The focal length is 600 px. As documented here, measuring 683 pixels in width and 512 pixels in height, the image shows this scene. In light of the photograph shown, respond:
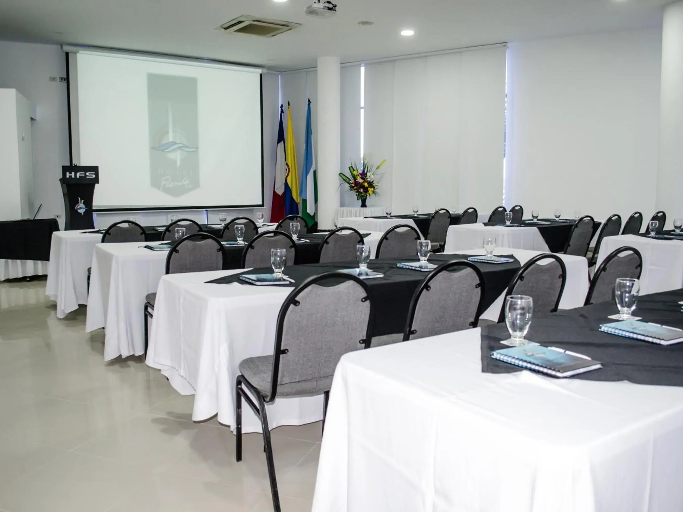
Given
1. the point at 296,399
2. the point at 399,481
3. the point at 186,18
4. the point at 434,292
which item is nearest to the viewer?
the point at 399,481

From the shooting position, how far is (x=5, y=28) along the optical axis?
8.67m

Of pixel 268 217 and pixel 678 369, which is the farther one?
pixel 268 217

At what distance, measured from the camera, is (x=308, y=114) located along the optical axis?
1173 cm

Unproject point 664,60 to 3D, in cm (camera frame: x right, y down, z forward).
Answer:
(397, -240, 739)

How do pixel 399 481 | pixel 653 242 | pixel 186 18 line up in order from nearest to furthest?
1. pixel 399 481
2. pixel 653 242
3. pixel 186 18

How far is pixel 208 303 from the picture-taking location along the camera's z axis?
8.54 feet

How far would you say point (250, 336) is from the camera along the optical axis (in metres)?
2.71

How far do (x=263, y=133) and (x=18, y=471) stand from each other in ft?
33.2

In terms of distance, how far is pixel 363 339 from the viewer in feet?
8.10

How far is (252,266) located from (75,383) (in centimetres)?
136

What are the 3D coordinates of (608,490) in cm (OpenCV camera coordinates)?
(53, 46, 119)

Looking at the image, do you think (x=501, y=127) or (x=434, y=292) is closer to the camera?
(x=434, y=292)

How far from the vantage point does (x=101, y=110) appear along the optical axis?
9719 millimetres

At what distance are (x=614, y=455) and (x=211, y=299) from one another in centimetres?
181

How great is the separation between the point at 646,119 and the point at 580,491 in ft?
28.5

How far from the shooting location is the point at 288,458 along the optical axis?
2814 millimetres

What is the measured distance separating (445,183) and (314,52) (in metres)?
3.16

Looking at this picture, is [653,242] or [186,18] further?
[186,18]

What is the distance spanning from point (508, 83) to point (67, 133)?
728 cm

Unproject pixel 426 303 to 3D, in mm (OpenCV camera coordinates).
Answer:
(353, 198, 2523)

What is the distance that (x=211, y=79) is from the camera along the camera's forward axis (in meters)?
10.8

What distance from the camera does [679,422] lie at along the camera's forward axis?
4.38ft
